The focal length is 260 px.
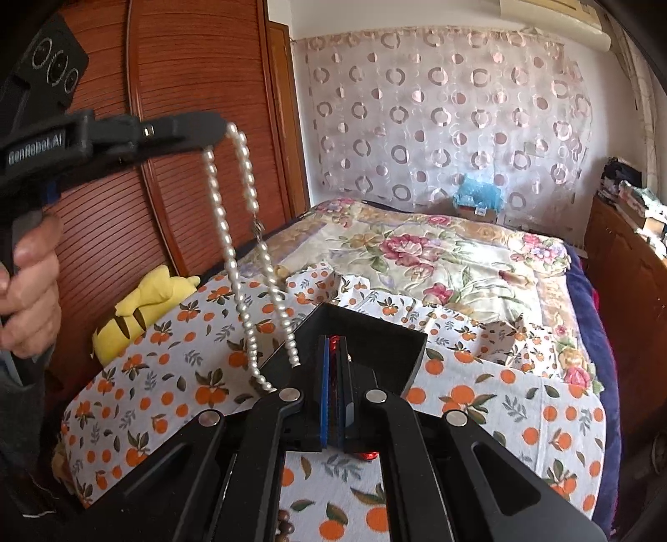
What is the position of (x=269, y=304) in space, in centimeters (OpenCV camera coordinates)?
(-9.8, 3.6, 39.3)

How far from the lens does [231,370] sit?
0.29 metres

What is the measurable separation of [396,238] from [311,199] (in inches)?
57.88

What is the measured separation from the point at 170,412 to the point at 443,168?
2.03 metres

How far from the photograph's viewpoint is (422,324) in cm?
67.3

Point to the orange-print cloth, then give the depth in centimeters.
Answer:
(166, 375), 29.0 centimeters

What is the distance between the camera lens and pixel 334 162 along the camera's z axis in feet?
6.75

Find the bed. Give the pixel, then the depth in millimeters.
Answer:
(438, 249), 1016 millimeters

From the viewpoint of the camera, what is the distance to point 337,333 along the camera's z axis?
0.972 feet

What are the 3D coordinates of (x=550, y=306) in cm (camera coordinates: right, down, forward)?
(75.7, 8.6, 64.8)

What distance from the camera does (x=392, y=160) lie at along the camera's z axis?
5.953ft

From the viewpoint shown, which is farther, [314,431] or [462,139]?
[462,139]

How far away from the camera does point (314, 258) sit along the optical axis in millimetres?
1012

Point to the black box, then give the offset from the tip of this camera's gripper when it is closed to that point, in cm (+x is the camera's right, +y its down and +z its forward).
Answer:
[367, 341], offset (3.8, 3.0, 14.8)

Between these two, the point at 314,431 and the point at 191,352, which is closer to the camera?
the point at 314,431

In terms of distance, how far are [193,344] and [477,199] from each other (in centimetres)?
188.3

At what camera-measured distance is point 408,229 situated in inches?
46.79

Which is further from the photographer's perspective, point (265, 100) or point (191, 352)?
point (265, 100)

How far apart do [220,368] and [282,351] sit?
11.5 centimetres

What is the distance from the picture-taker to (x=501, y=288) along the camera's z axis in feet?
2.50
